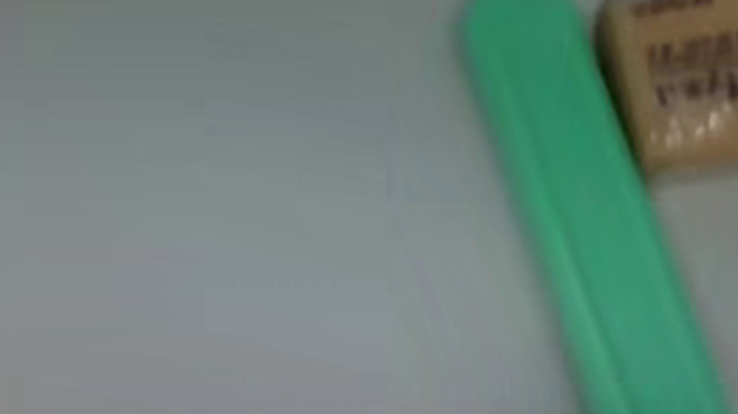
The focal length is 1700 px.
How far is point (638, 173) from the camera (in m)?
0.21
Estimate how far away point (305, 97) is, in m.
0.21
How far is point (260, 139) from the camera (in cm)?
21.0
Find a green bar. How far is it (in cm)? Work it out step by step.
Location: (646, 367)
Opposite edges: (568, 342), (685, 299)
Size in pixels = √((685 − 568)² + (342 − 299)²) = 125 px
True size ≈ 1.4 cm
Depth = focal length × true size / size in pixels = 1700 × 1.4 / 125 = 19.0 cm
